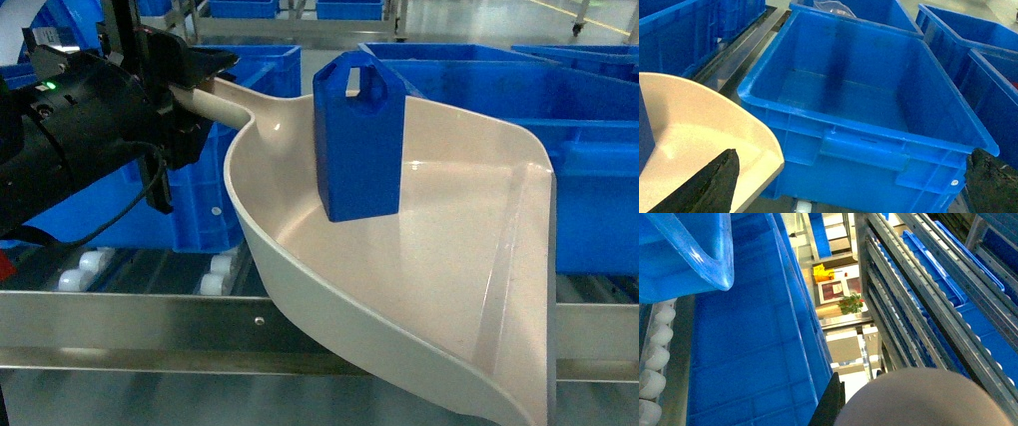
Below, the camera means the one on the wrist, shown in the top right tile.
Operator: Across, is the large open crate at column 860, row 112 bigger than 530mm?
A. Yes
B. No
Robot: B
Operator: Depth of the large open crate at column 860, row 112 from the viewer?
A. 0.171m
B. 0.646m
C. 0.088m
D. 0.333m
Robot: B
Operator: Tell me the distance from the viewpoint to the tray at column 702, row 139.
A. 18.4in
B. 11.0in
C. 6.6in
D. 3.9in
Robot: B
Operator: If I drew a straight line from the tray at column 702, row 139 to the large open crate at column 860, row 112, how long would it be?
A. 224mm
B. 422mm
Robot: B
